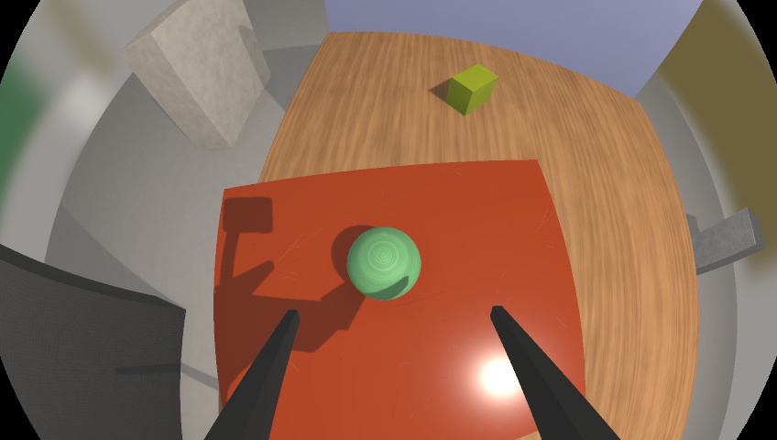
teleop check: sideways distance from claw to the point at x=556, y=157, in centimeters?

Right 25.4 cm.

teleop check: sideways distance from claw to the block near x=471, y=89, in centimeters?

Right 11.3 cm.

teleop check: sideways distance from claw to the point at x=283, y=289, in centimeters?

Left 11.2 cm.

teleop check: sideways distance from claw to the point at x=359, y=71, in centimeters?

Left 3.9 cm.

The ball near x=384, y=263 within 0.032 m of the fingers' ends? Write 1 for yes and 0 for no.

0

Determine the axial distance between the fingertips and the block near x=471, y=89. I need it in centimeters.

23.3 cm.

